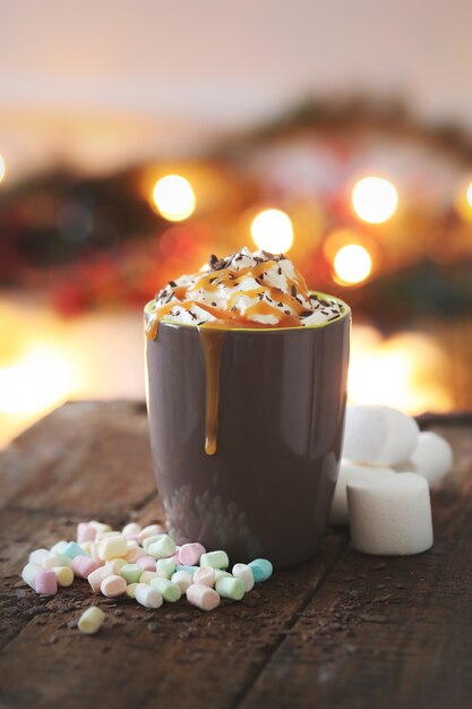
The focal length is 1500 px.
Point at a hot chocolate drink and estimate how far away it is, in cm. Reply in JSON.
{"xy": [247, 406], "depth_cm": 59.7}
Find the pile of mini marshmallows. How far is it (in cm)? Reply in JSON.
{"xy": [139, 569], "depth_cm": 60.4}
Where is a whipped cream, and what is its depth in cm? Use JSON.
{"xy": [243, 295], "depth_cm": 60.1}
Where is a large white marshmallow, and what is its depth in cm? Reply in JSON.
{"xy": [391, 514], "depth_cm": 62.9}
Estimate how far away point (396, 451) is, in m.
0.67
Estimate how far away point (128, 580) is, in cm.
60.0
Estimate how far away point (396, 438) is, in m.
0.67
